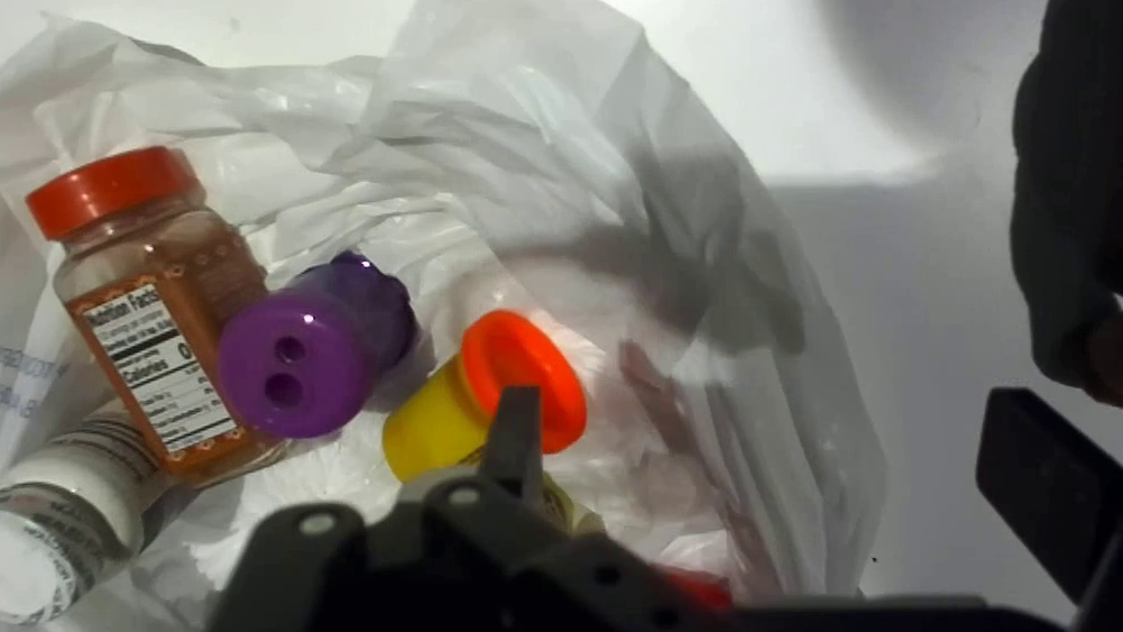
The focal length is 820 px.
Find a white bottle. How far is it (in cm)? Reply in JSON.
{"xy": [46, 533], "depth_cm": 23.4}
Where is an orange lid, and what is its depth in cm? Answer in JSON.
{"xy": [548, 360], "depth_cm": 28.2}
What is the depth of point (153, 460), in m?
0.273
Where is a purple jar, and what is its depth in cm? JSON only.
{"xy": [303, 365], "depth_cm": 24.0}
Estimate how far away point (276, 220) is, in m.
0.277
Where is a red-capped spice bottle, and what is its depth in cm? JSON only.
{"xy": [169, 320], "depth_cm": 25.4}
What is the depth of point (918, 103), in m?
0.262
